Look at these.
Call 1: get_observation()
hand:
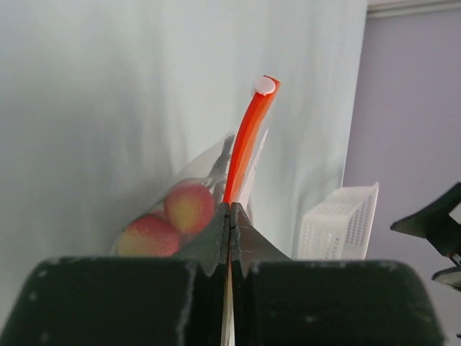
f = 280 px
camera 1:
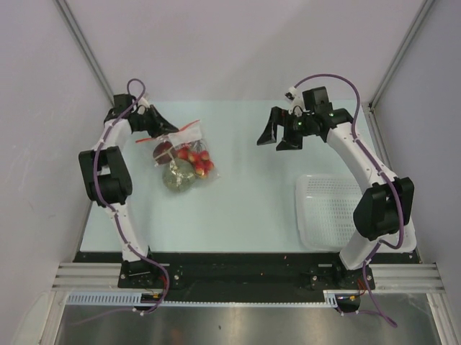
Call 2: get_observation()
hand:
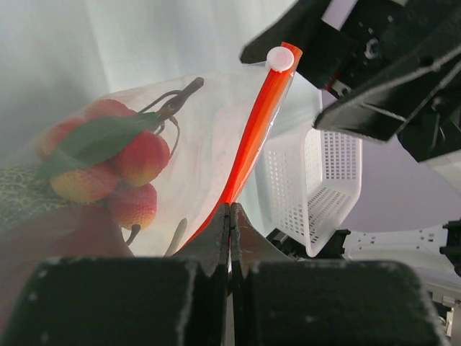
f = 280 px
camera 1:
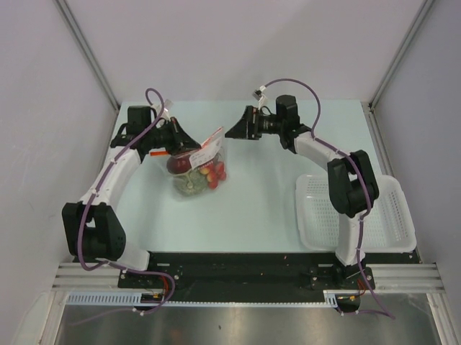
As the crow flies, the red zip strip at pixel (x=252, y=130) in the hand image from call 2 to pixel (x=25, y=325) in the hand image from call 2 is 130 mm.
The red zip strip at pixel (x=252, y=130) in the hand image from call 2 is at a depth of 149 mm.
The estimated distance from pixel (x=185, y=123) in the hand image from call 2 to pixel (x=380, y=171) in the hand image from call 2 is 658 mm.
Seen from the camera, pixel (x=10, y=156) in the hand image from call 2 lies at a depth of 252 mm.
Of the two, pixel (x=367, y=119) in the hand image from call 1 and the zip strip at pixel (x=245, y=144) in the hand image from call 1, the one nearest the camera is the zip strip at pixel (x=245, y=144) in the hand image from call 1.
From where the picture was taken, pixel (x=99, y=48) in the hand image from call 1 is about 208 mm away.
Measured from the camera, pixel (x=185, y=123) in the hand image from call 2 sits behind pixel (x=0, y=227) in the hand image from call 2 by 155 mm.
